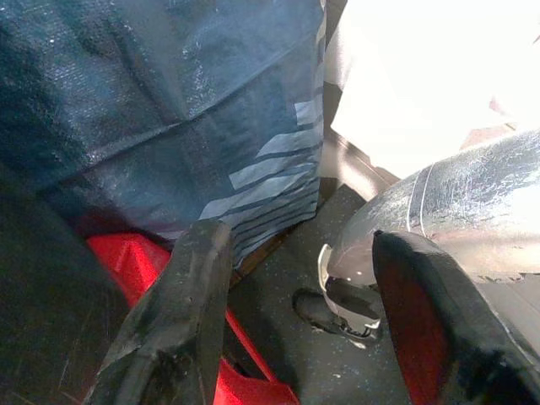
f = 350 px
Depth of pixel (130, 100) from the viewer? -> 11.2 inches
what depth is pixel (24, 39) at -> 8.7 inches
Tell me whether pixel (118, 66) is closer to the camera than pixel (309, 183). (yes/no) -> Yes
